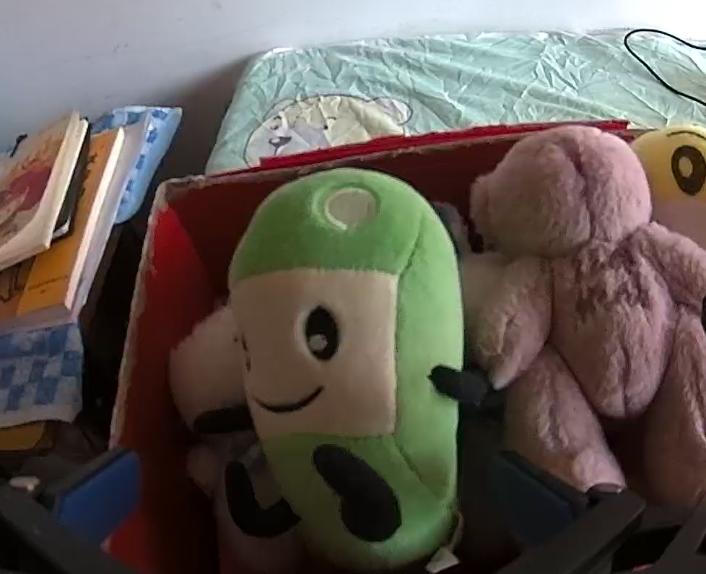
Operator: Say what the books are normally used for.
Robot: They are normally used for reading.
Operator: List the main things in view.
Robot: Plush toys, red box, books, light green sheet, black cable, blue checked fabric, gripper jaws
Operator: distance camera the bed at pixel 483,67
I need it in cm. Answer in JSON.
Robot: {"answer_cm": 51.9}
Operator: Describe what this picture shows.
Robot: A robot gripper's camera looks down at a red box full of plush toys, with books on the left and a light green sheet with a cartoon bear behind it.
